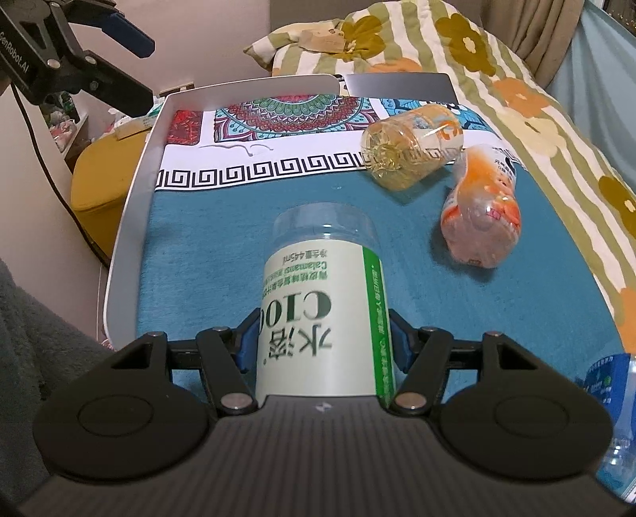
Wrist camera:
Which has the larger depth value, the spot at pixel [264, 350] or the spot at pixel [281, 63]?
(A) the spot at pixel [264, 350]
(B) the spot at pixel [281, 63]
B
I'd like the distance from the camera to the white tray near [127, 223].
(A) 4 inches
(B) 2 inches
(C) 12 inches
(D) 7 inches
D
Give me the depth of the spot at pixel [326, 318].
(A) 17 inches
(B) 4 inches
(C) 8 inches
B
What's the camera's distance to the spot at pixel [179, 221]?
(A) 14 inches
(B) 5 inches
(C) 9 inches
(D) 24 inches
C
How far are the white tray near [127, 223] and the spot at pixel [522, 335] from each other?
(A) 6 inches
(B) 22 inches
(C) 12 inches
C
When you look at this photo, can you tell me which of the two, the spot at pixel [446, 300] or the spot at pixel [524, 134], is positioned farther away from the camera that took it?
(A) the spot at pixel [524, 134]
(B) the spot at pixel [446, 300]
A
